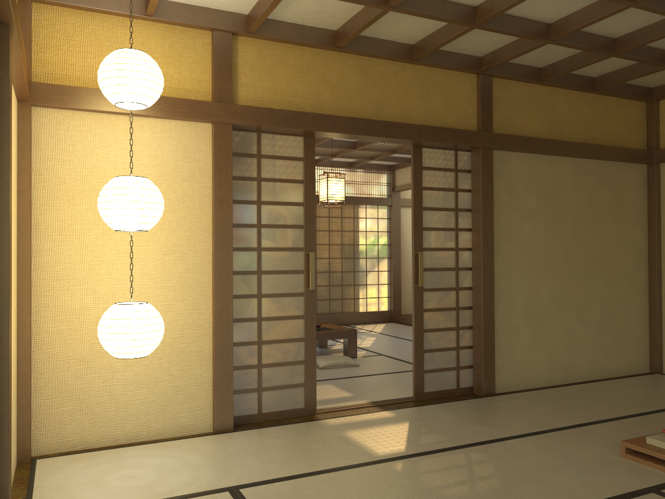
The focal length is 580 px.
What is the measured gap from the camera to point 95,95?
378 centimetres

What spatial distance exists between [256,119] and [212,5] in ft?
2.76

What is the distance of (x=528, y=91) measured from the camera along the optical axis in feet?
18.0

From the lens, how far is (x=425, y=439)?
12.9ft

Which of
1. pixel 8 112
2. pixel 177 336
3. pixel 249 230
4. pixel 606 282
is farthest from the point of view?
pixel 606 282

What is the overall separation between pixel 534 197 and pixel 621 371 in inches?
83.6

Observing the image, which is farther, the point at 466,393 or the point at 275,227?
the point at 466,393

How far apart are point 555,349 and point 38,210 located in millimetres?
4633

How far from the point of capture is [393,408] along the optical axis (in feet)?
15.6

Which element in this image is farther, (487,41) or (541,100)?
(541,100)

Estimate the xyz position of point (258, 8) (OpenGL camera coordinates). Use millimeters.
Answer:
(-518, 1675, -4009)

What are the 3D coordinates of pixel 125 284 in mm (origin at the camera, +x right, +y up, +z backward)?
(-1405, -240, -3912)

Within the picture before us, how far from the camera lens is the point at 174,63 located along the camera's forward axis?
160 inches

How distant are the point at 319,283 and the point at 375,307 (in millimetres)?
1259

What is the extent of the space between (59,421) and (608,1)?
182 inches

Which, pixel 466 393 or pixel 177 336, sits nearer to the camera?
pixel 177 336

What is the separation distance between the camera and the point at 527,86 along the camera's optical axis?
5484 mm

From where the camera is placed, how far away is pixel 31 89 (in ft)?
11.9

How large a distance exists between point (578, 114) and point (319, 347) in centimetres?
432

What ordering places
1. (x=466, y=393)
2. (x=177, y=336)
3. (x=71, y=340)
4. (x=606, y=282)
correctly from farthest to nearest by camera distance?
(x=606, y=282), (x=466, y=393), (x=177, y=336), (x=71, y=340)

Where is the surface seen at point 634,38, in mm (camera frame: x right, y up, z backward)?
(2401, 1674, -4574)

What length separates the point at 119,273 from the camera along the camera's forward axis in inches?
153

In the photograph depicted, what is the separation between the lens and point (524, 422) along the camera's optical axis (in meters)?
4.32
